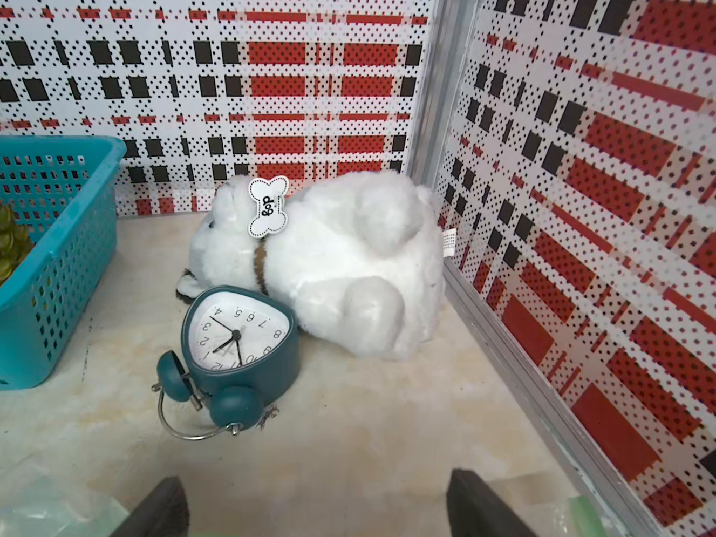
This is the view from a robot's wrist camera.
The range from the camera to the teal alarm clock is 271 mm.
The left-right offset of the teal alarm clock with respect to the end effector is 60 mm left.
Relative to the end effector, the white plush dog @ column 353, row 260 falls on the right.
